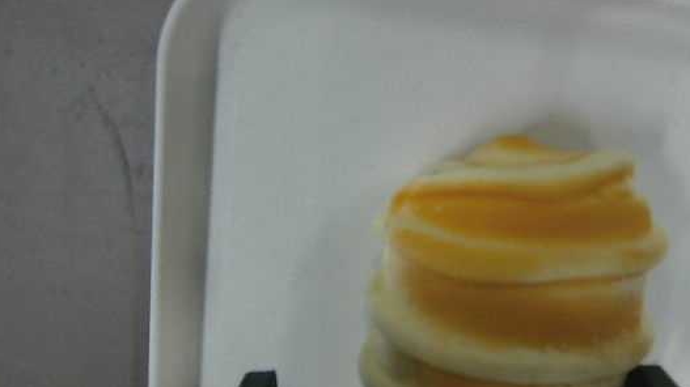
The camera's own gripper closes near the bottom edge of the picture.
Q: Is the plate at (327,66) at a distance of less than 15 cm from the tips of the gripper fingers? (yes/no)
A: yes
